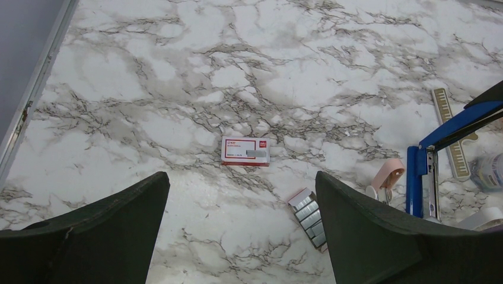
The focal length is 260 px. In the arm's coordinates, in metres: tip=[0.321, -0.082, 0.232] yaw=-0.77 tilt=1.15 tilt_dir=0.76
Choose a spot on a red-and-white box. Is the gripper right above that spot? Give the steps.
Red-and-white box: at (245, 150)
Where the gripper would land: (233, 200)
Gap right in the image ~ 0.014 m
Gap up in the image ~ 0.068 m
Image right, in the arm's axes = (cos(yaw), sin(yaw)) = (cos(-0.77), sin(-0.77)) = (0.718, -0.696)
Image up, in the arm's axes = (-sin(yaw), cos(yaw)) = (0.696, 0.718)
Move = gap right * image right + gap up * image up = 0.014 * (0.718, -0.696) + 0.068 * (0.696, 0.718) = (0.057, 0.039) m
Goal = tip + move = (0.321, -0.082) + (0.057, 0.039) = (0.378, -0.043) m
Distance to move = sqrt(0.057**2 + 0.039**2) = 0.069 m
Lined up (within 0.02 m)? 0.069 >= 0.02, so no
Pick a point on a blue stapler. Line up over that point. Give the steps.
Blue stapler: at (483, 110)
Where the gripper would land: (233, 200)
Gap right in the image ~ 0.276 m
Gap up in the image ~ 0.092 m
Image right, in the arm's axes = (cos(yaw), sin(yaw)) = (cos(-0.77), sin(-0.77)) = (0.718, -0.696)
Image up, in the arm's axes = (-sin(yaw), cos(yaw)) = (0.696, 0.718)
Move = gap right * image right + gap up * image up = 0.276 * (0.718, -0.696) + 0.092 * (0.696, 0.718) = (0.262, -0.126) m
Goal = tip + move = (0.321, -0.082) + (0.262, -0.126) = (0.583, -0.208) m
Distance to move = sqrt(0.262**2 + (-0.126)**2) = 0.291 m
Lined up to begin with (within 0.02 m)? 0.291 >= 0.02, so no
